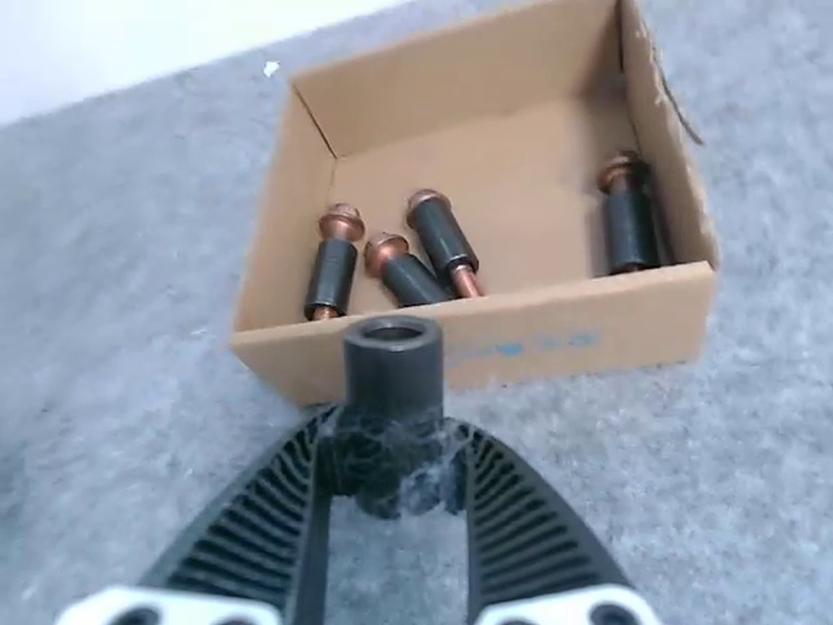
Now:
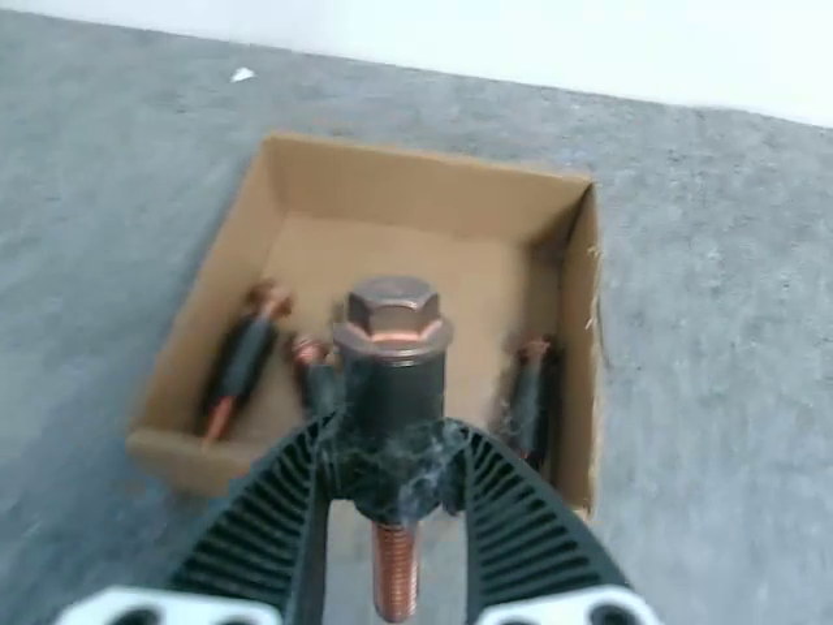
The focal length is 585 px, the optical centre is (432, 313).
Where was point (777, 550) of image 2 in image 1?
out of view
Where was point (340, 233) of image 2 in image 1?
[390, 155]
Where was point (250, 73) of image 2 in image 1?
[275, 64]
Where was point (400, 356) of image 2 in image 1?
moved
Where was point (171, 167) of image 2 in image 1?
[230, 163]
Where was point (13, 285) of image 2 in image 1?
[126, 301]
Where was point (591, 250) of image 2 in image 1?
[639, 34]
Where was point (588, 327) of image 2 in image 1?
[659, 103]
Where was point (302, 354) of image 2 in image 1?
[379, 258]
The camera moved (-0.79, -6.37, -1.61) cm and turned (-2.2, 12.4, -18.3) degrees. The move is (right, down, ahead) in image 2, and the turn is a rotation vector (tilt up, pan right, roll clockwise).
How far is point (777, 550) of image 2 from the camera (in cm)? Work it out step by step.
In image 1: out of view, so can't triangulate
Estimated depth ~ 23.3 cm
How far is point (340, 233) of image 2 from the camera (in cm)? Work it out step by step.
In image 1: (390, 155)
Lens distortion: small
Without the rotation = (390, 155) rotated by (2.2, -12.4, 18.3) degrees = (318, 100)
Parallax in y = 100 - 233 = -133 px
Pixels from centre = 100 - 313 = -213 px
Depth = (focal length * move down - pixels from centre * move ahead) / parallax = (585 * (-6.37) - (-213) * (-1.61)) / (-133) = (-3726.45 - 342.93) / (-133) = -4069.38 / (-133) = 30.6 cm
